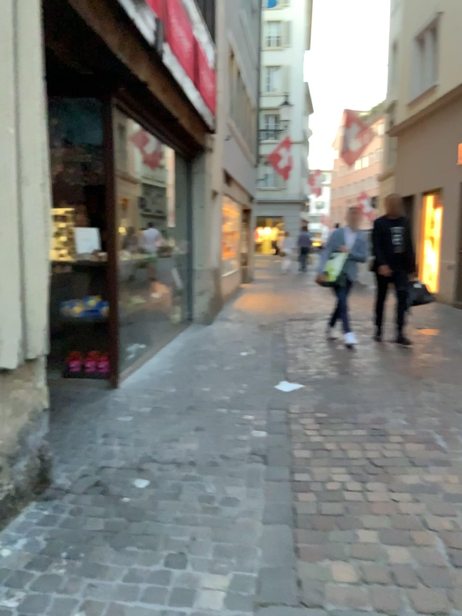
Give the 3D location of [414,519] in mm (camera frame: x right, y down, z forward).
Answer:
(806, 958, 2260)

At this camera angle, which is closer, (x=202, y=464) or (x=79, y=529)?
(x=79, y=529)

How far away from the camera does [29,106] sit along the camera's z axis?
211 centimetres

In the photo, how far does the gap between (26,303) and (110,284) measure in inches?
95.9

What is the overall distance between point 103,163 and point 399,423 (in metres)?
3.01

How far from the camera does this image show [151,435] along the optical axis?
3.24 m

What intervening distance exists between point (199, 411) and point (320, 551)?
5.80 ft

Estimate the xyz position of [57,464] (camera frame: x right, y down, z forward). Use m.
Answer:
(-0.91, 0.86, 2.73)

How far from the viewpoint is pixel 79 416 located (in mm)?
3553

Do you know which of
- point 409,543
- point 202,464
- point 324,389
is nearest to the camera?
point 409,543

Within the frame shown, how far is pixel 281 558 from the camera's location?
203 centimetres

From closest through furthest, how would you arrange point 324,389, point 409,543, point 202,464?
1. point 409,543
2. point 202,464
3. point 324,389

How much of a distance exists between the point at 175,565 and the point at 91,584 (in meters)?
0.31

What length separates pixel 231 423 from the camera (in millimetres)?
3498

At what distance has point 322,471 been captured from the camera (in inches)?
109

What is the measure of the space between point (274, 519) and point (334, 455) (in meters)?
0.79

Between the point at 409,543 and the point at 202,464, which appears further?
the point at 202,464

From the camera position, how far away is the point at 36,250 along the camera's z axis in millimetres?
2189

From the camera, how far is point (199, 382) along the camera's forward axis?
446 cm

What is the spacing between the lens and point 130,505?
237 cm

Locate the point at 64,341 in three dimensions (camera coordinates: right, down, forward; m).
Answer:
(-1.51, 0.37, 4.72)

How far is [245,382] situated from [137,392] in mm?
951
